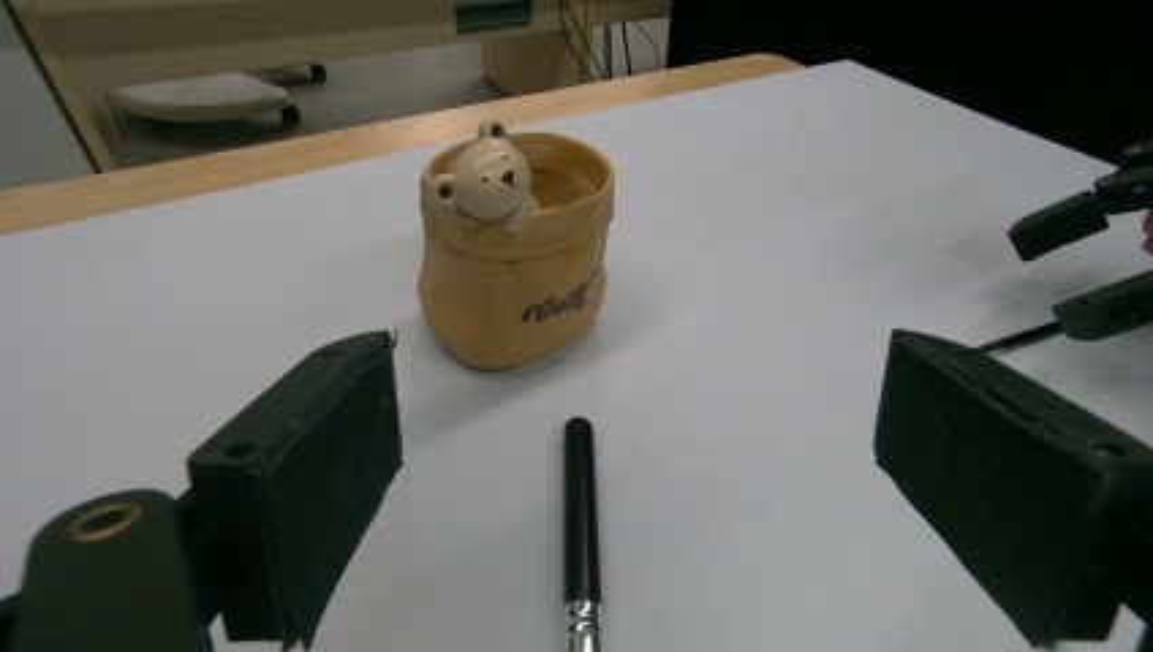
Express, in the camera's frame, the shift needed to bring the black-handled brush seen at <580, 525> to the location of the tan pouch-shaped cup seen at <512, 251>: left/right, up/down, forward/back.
0.025 m left, then 0.095 m up, then 0.021 m forward

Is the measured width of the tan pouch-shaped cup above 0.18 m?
nope

